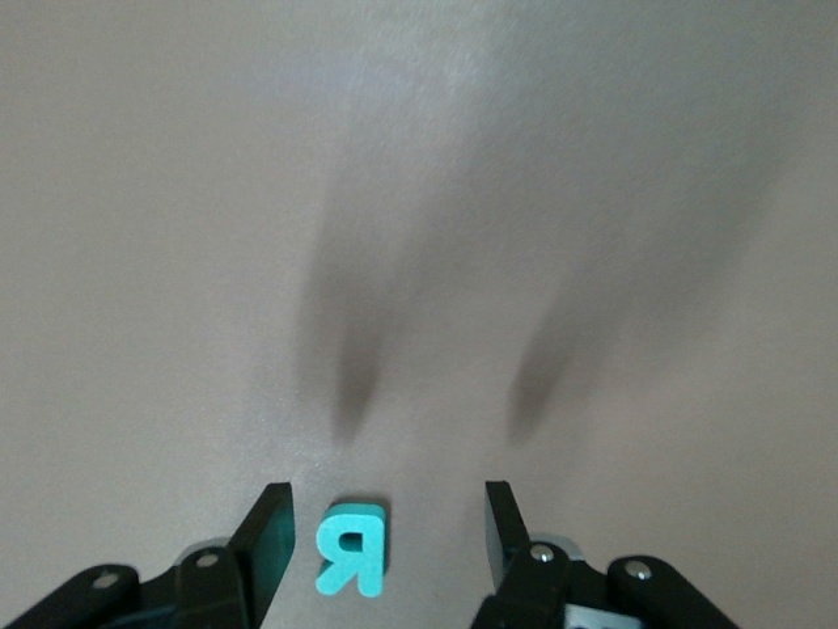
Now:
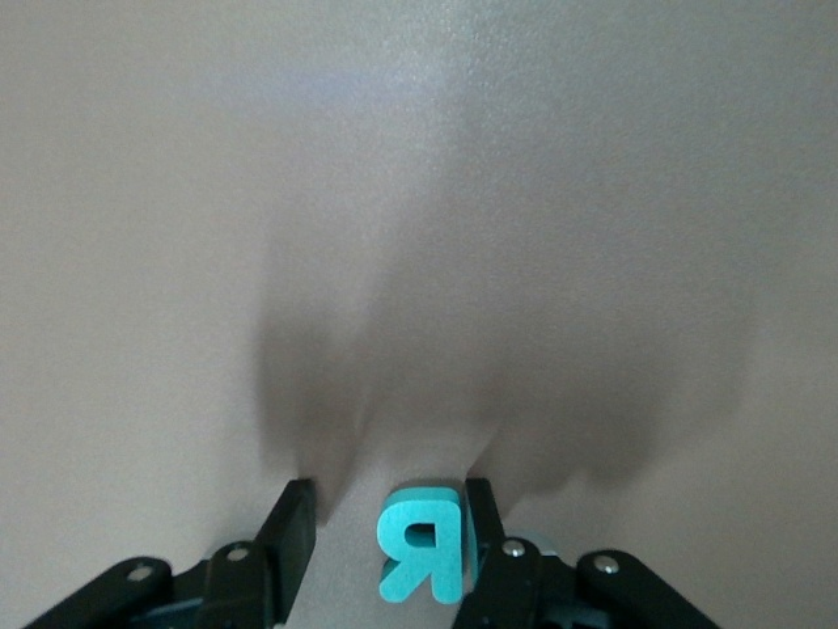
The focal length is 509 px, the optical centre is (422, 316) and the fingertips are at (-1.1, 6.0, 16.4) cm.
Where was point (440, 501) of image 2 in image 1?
[368, 515]
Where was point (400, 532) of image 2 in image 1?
[335, 539]
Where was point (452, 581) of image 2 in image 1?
[374, 579]
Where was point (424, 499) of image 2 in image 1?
[356, 514]
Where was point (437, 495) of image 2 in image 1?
[367, 511]
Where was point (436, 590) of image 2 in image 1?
[362, 586]
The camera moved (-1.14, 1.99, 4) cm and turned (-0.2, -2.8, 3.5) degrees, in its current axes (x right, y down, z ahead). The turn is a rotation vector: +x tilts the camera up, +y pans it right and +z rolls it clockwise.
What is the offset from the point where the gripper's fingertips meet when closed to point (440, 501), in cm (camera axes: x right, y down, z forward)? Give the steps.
Same point in image 1: (368, 515)
Lens distortion: small
Corrected for the turn = (368, 515) rotated by (0.2, 2.8, -3.5) degrees = (405, 514)
Disparity in x = 405 - 440 = -35 px
Pixels from centre = 405 - 422 = -17 px
Depth = (focal length * move right - pixels from centre * move ahead) / disparity = (509 * (-1.14) - (-17) * 4) / (-35) = (-580.26 - (-68)) / (-35) = -512.26 / (-35) = 14.6 cm
Right of the camera = (x - centre x) * depth / focal length = (440 - 422) * 14.6 / 509 = 0.5 cm
Down from the camera = (y - centre y) * depth / focal length = (501 - 316) * 14.6 / 509 = 5.3 cm
Offset = (right, down, depth) - fingertips = (0.5, 5.3, 14.6) - (-1.1, 6.0, 16.4) = (1.6, -0.7, -1.8) cm
If I closed now, would that point be between the fingertips? yes
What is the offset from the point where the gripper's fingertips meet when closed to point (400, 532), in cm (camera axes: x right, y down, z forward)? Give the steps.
Same point in image 1: (335, 539)
Lens distortion: small
Corrected for the turn = (335, 539) rotated by (0.2, 2.8, -3.5) degrees = (374, 540)
Disparity in x = 374 - 400 = -26 px
Pixels from centre = 374 - 422 = -48 px
Depth = (focal length * move right - pixels from centre * move ahead) / disparity = (509 * (-1.14) - (-48) * 4) / (-26) = (-580.26 - (-192)) / (-26) = -388.26 / (-26) = 14.9 cm
Right of the camera = (x - centre x) * depth / focal length = (400 - 422) * 14.9 / 509 = -0.6 cm
Down from the camera = (y - centre y) * depth / focal length = (532 - 316) * 14.9 / 509 = 6.3 cm
Offset = (right, down, depth) - fingertips = (-0.6, 6.3, 14.9) - (-1.1, 6.0, 16.4) = (0.5, 0.3, -1.5) cm
If I closed now, would that point be between the fingertips? yes
